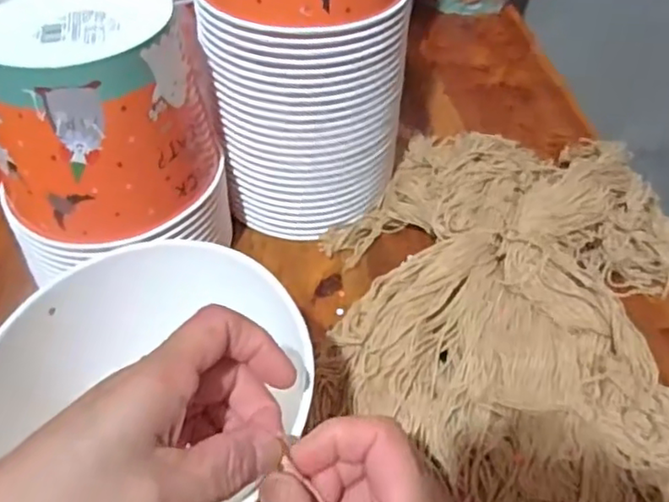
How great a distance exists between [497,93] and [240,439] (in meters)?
0.558

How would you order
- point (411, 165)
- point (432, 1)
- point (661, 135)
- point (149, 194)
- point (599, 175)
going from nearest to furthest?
point (149, 194) → point (599, 175) → point (411, 165) → point (432, 1) → point (661, 135)

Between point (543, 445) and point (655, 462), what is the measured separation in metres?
0.061

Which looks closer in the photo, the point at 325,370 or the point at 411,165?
the point at 325,370

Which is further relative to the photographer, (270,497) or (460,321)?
(460,321)

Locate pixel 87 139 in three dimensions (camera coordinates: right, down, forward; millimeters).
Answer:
(-153, -70, 374)

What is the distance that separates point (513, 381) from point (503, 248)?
10.3 cm

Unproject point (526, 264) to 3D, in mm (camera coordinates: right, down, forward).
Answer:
(138, 7, 452)

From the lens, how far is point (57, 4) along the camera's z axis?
40.4 centimetres

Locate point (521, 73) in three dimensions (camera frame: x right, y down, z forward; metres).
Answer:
(0.226, -0.215, 0.723)

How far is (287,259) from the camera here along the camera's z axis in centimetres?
53.0

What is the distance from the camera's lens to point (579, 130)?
65.6cm

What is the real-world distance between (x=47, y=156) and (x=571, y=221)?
14.93 inches

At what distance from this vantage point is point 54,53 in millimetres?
370

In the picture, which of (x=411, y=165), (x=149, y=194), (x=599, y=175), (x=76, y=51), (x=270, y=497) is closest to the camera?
(x=270, y=497)

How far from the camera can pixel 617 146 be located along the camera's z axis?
55.8cm

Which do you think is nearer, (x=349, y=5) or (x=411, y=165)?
(x=349, y=5)

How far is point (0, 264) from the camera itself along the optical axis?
0.525 meters

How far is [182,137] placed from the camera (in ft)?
1.379

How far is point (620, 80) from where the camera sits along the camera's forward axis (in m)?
1.155

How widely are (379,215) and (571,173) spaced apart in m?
0.164

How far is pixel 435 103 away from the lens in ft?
2.236

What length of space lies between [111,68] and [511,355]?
0.309m
